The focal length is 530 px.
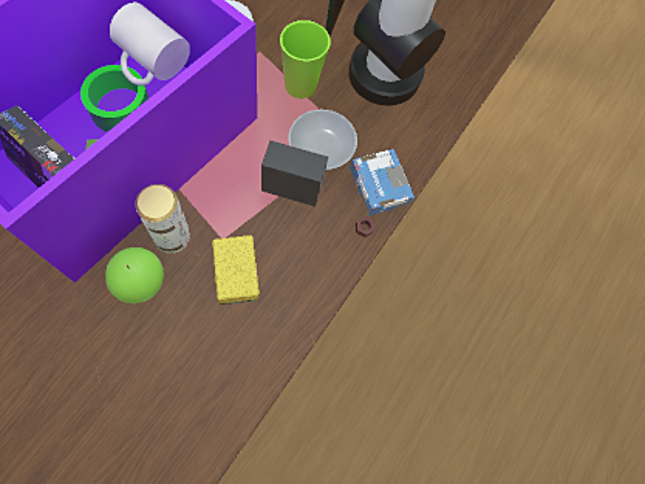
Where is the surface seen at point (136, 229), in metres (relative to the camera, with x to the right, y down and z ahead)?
(-0.279, -0.020, 0.781)

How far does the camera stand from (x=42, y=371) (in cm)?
70.3

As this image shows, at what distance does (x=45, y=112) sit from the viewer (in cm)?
81.6

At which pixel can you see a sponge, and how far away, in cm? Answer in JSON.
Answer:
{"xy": [235, 269], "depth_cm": 74.2}

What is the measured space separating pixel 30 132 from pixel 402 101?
57.8 cm

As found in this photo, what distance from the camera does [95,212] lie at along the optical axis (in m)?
0.658

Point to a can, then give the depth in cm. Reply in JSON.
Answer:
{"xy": [163, 217], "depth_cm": 65.3}

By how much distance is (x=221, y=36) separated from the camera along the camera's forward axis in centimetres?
71.3

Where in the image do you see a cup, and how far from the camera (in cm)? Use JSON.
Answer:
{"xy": [303, 45], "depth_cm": 84.2}

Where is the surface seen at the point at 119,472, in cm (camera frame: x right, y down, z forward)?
(-25.8, 29.1, 67.5)

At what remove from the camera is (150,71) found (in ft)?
2.486

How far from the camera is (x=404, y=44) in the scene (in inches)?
30.27

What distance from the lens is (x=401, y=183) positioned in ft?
2.686

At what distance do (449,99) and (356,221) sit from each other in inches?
11.40

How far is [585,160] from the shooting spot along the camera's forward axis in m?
1.996

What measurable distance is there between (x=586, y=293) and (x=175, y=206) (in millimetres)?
1583
